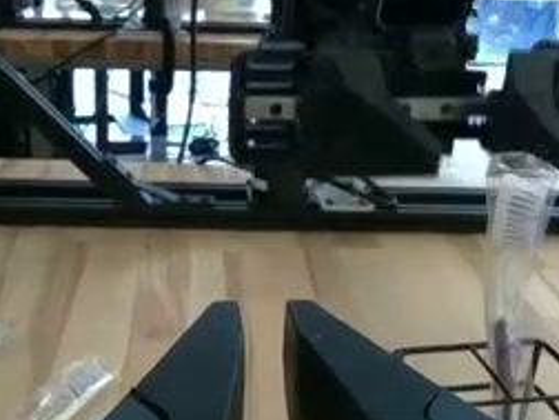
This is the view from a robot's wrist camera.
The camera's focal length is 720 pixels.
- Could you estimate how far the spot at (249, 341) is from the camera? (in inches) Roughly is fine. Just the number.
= 19
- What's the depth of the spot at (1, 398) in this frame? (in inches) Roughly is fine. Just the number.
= 16
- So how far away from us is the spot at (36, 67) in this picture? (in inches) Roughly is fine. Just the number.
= 61
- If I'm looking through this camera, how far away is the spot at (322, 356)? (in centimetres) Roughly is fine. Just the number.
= 8
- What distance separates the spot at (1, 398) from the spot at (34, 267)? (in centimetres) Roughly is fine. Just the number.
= 17
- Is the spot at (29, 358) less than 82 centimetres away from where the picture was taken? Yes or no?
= yes
